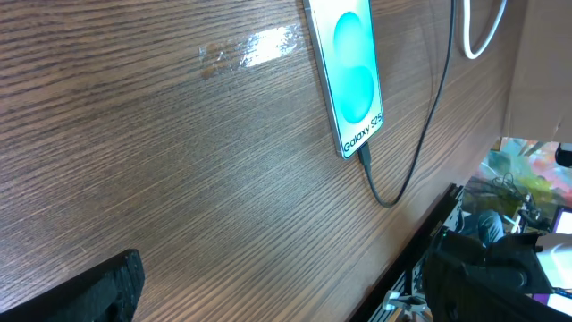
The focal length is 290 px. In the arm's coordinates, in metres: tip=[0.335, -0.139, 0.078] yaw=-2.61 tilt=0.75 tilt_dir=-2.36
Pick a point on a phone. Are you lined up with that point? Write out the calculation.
Phone: at (340, 23)
Spot straight below the gripper: (170, 185)
Gap right in the picture: about 0.140 m
Gap up in the picture: about 0.100 m
Picture right, in the arm's axes = (cos(yaw), sin(yaw)) = (cos(-2.61), sin(-2.61)) = (-0.862, -0.507)
Picture up, in the arm's axes = (-sin(yaw), cos(yaw)) = (0.507, -0.862)
Move = gap right * picture right + gap up * picture up = 0.140 * (-0.862, -0.507) + 0.100 * (0.507, -0.862) = (-0.070, -0.157) m
New position = tip + move = (0.335, -0.139) + (-0.070, -0.157) = (0.265, -0.296) m
Length of the move = sqrt((-0.070)^2 + (-0.157)^2) = 0.172 m
Lined up (within 0.02 m)? 0.172 >= 0.02, so no
